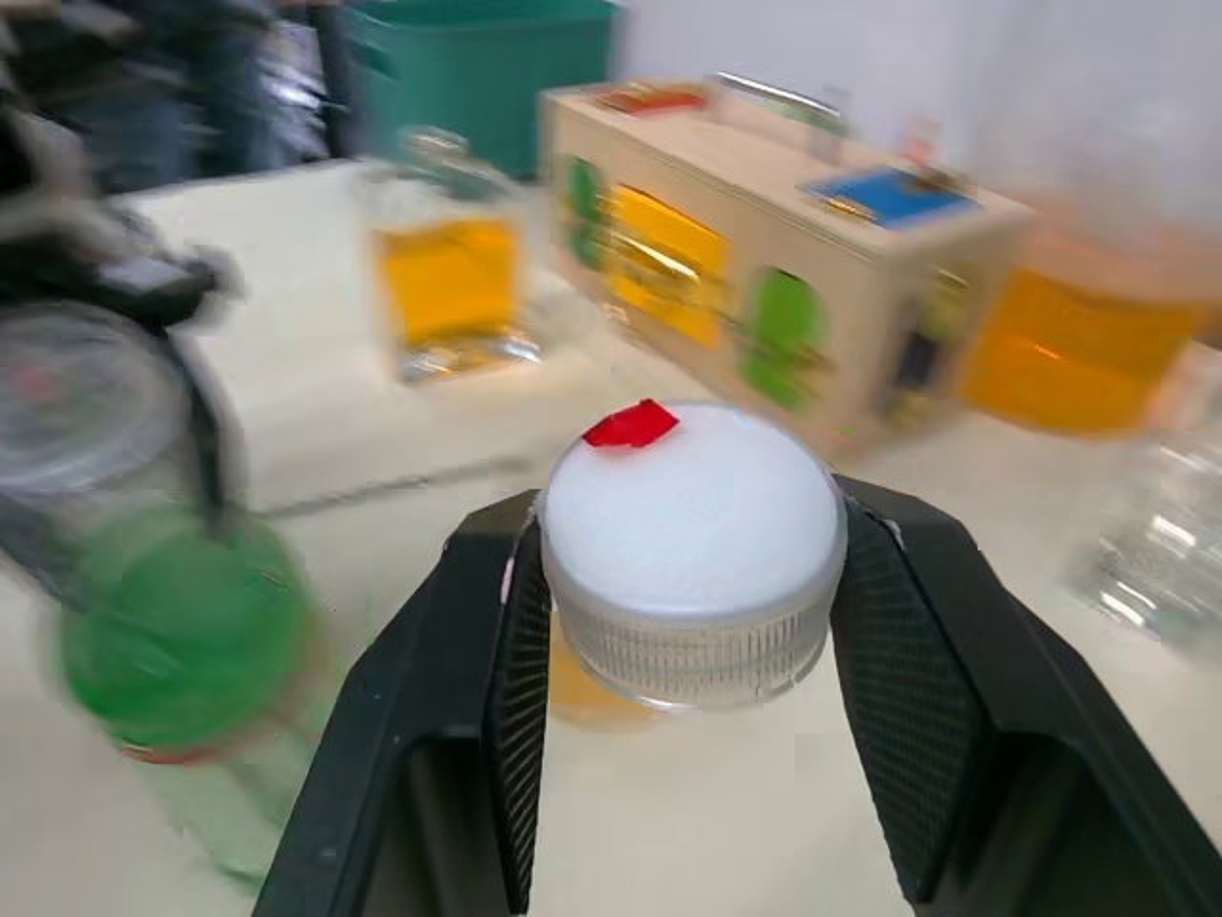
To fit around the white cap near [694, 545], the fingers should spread 3.2 cm.
